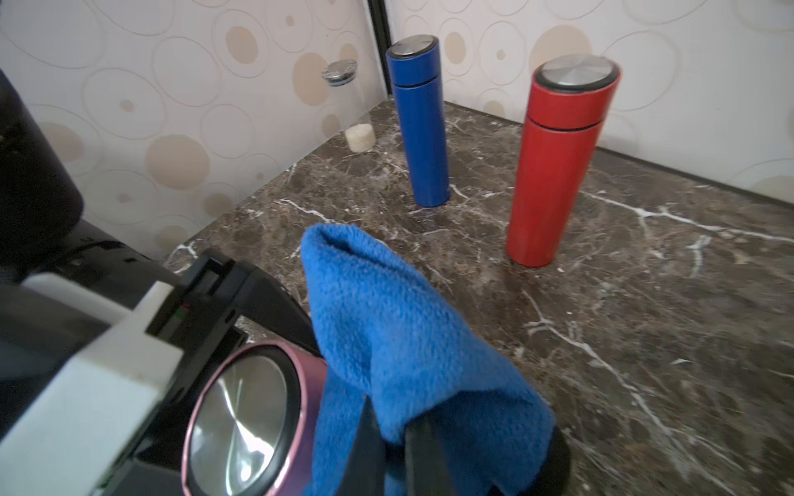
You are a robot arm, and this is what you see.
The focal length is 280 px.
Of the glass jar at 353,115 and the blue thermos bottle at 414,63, the blue thermos bottle is taller.
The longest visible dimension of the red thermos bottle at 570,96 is 221 millimetres.
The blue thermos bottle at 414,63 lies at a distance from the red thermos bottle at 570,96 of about 173 millimetres.
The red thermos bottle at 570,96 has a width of 61 millimetres.
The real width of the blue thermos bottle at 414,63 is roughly 59 millimetres.
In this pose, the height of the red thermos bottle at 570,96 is 224 millimetres.
